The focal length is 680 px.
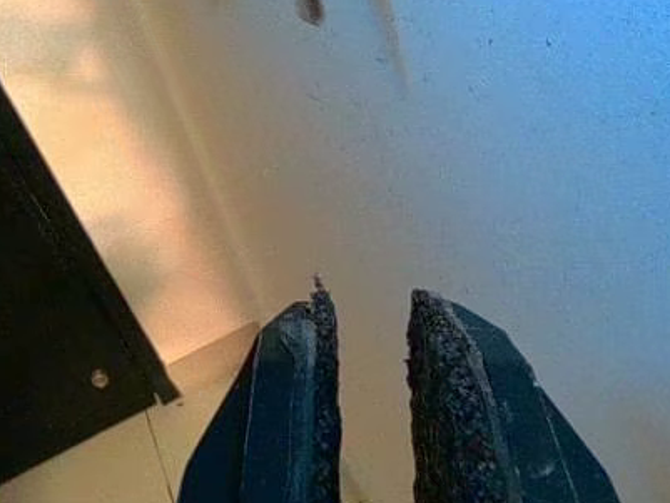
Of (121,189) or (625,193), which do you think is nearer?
(625,193)

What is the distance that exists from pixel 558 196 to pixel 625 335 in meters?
0.056

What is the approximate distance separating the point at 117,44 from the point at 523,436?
0.881 meters

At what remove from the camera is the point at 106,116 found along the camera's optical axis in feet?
2.912

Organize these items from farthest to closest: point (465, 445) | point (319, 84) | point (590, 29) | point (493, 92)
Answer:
1. point (319, 84)
2. point (493, 92)
3. point (590, 29)
4. point (465, 445)

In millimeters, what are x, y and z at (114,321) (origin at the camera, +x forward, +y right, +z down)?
(1038, -347, 110)

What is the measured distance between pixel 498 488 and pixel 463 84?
0.227 meters

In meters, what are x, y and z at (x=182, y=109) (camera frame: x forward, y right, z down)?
(0.904, -0.209, -0.194)

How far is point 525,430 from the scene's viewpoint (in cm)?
7.9

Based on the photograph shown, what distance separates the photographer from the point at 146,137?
91.6 cm

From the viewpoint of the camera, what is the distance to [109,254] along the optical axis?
982 millimetres

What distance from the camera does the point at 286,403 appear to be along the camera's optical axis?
0.270ft

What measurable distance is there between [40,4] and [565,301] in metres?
0.770

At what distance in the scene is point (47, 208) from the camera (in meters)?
0.923

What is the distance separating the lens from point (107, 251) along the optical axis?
978 millimetres

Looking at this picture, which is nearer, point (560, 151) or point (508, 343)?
point (508, 343)

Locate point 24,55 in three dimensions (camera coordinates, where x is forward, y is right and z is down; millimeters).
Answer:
(825, -394, -247)

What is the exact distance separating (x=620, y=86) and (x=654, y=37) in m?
0.021

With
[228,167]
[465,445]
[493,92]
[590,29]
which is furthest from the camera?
[228,167]

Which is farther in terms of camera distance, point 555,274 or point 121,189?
point 121,189

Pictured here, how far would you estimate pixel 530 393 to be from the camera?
8.4 cm

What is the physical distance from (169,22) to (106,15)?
115 millimetres

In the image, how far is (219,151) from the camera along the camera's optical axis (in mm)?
837
